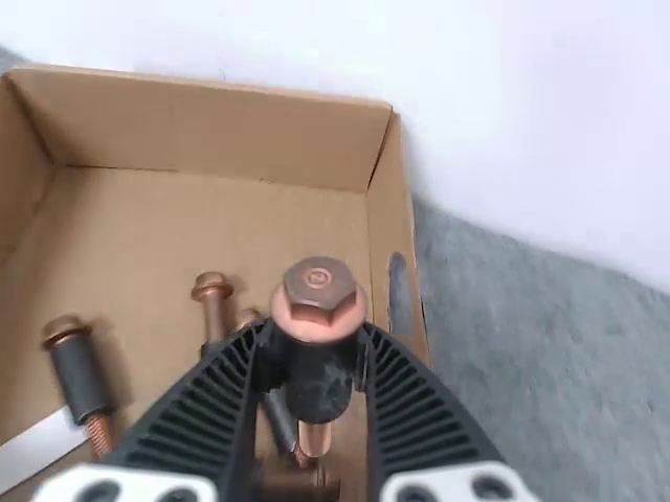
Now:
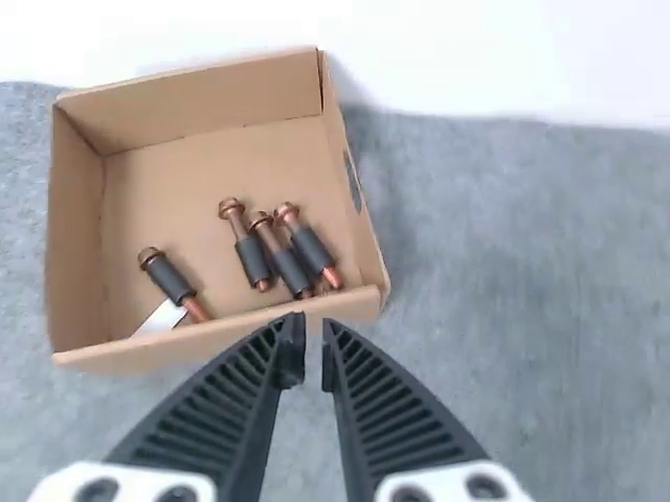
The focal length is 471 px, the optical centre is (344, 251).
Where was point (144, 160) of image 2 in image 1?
[113, 187]
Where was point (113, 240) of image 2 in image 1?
[21, 287]
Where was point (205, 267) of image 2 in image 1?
[145, 366]
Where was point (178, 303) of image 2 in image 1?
[79, 422]
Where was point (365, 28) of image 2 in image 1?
[462, 106]
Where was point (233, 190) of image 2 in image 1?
[224, 264]
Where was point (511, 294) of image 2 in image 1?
out of view
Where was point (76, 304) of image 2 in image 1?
out of view
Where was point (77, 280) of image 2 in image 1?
out of view
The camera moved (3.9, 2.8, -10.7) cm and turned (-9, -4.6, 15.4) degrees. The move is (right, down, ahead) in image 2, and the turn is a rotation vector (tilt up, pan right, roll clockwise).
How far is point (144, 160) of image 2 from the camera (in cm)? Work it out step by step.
In image 1: (113, 187)
Lens distortion: small
Corrected for the turn = (113, 187) rotated by (9, 4.6, -15.4) degrees = (135, 173)
Disparity in y = 173 − 160 = 13 px
Pixels from centre = 173 − 251 = -78 px
Depth = (focal length × move down − pixels from centre × move ahead) ÷ disparity = (471 × 2.8 − (-78) × (-10.7)) ÷ 13 = (1318.8 − 834.6) ÷ 13 = 484.2 ÷ 13 = 37.2 cm
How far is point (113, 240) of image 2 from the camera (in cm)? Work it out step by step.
In image 1: (21, 287)
Lens distortion: small
Corrected for the turn = (21, 287) rotated by (9, 4.6, -15.4) degrees = (87, 288)
Disparity in y = 288 − 240 = 48 px
Pixels from centre = 288 − 251 = 37 px
Depth = (focal length × move down − pixels from centre × move ahead) ÷ disparity = (471 × 2.8 − 37 × (-10.7)) ÷ 48 = (1318.8 − (-395.9)) ÷ 48 = 1714.7 ÷ 48 = 35.7 cm
